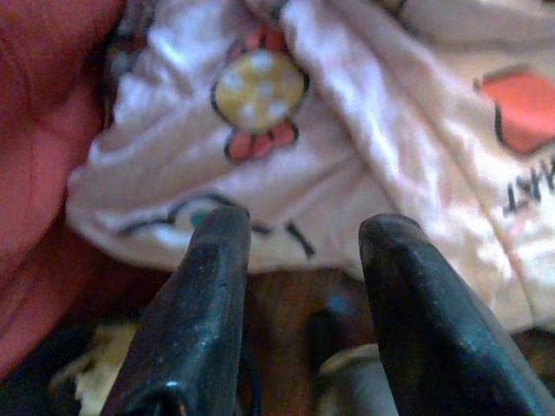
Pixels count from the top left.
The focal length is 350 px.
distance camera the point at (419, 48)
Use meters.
0.228 meters
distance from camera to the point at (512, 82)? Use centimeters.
22.6 centimeters
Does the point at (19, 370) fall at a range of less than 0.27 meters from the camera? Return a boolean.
False
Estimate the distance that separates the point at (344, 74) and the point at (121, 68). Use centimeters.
22.6 centimeters
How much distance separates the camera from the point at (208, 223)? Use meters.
0.088 meters
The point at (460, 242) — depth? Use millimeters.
238 millimeters
